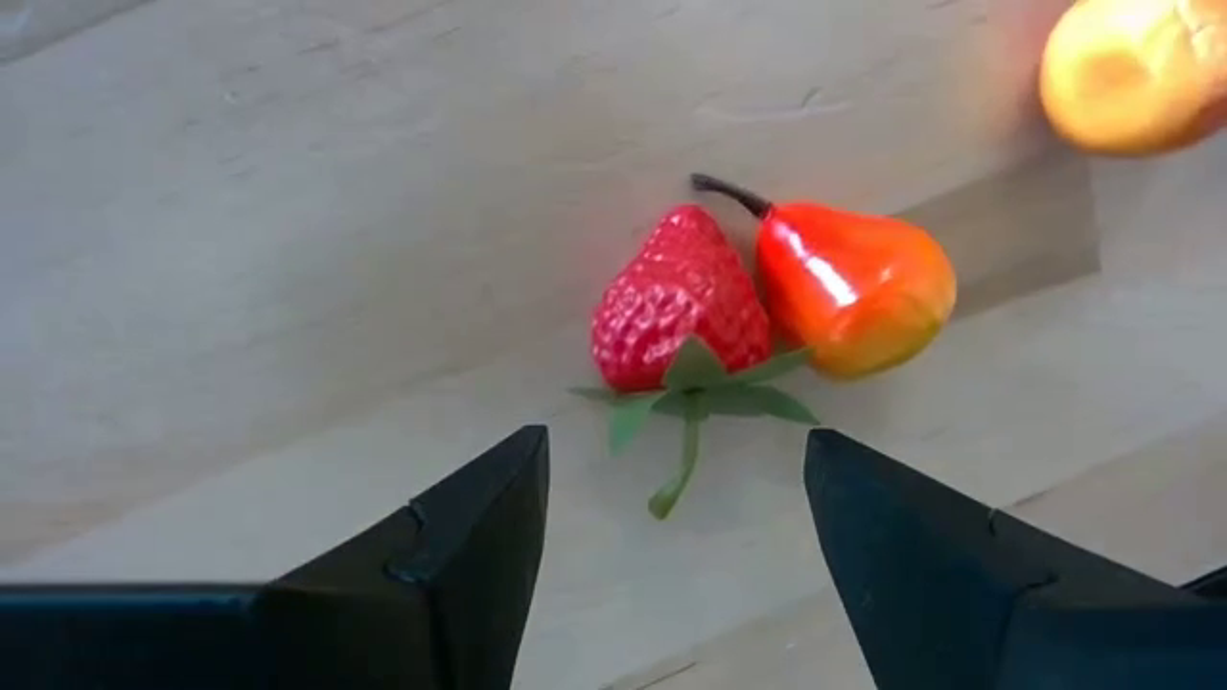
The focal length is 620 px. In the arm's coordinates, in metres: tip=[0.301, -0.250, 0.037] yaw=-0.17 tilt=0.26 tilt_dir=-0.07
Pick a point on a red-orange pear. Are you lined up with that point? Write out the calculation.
Red-orange pear: at (857, 288)
Spot straight below the gripper: (640, 411)
Offset right in the picture ≈ 0.029 m
Offset up in the picture ≈ 0.029 m
Picture right, in the arm's axes = (cos(yaw), sin(yaw)) = (cos(-0.17), sin(-0.17)) = (0.986, -0.169)
Picture up, in the arm's axes = (-sin(yaw), cos(yaw)) = (0.169, 0.986)
Move = offset right × picture right + offset up × picture up = 0.029 × (0.986, -0.169) + 0.029 × (0.169, 0.986) = (0.033, 0.024) m
Target = tip + move = (0.301, -0.250) + (0.033, 0.024) = (0.334, -0.226) m
Distance to move = √(0.033² + 0.024²) = 0.041 m
Lined up (within 0.02 m)? 0.041 ≥ 0.02, so no
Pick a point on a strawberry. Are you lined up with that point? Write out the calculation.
Strawberry: at (668, 305)
Spot straight below the gripper: (640, 411)
Offset right in the picture ≈ -0.003 m
Offset up in the picture ≈ 0.028 m
Picture right, in the arm's axes = (cos(yaw), sin(yaw)) = (cos(-0.17), sin(-0.17)) = (0.986, -0.169)
Picture up, in the arm's axes = (-sin(yaw), cos(yaw)) = (0.169, 0.986)
Move = offset right × picture right + offset up × picture up = -0.003 × (0.986, -0.169) + 0.028 × (0.169, 0.986) = (0.002, 0.028) m
Target = tip + move = (0.301, -0.250) + (0.002, 0.028) = (0.303, -0.222) m
Distance to move = √(0.002² + 0.028²) = 0.028 m
Lined up (within 0.02 m)? 0.028 ≥ 0.02, so no
